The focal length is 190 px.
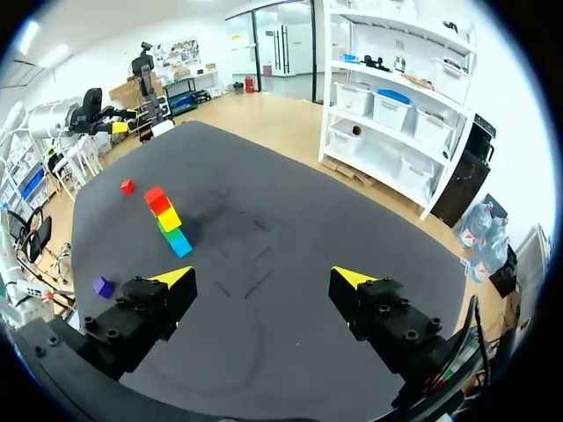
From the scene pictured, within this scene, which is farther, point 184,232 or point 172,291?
point 184,232

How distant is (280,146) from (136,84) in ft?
9.371

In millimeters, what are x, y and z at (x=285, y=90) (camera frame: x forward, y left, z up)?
(3353, -322, 2403)

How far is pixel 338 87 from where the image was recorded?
114.0 cm

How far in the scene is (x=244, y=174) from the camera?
46.1cm

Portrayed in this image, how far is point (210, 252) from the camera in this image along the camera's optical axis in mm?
312

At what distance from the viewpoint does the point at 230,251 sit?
1.028 feet

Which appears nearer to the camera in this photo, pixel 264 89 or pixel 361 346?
pixel 361 346

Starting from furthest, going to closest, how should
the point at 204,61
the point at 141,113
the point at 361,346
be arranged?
the point at 204,61, the point at 141,113, the point at 361,346

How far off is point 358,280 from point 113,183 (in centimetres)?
75.5

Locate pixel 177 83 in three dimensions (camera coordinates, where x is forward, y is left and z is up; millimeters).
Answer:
(2886, 1917, 2526)

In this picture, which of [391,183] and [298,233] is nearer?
[298,233]

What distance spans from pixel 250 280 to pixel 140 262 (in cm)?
22.9

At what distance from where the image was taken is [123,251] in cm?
31.1

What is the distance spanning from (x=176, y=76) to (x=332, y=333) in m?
4.605

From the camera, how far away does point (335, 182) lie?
0.422 metres

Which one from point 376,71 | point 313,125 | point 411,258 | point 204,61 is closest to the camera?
point 411,258

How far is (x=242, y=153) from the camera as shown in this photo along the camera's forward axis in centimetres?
53.4

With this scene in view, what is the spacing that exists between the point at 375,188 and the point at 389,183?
6.73 inches

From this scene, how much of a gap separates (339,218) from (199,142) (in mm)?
533

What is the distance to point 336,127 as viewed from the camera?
1.442m

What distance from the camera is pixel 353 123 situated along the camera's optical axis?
1.437m

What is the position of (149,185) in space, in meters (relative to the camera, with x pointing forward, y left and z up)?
(0.462, 0.350, 0.056)
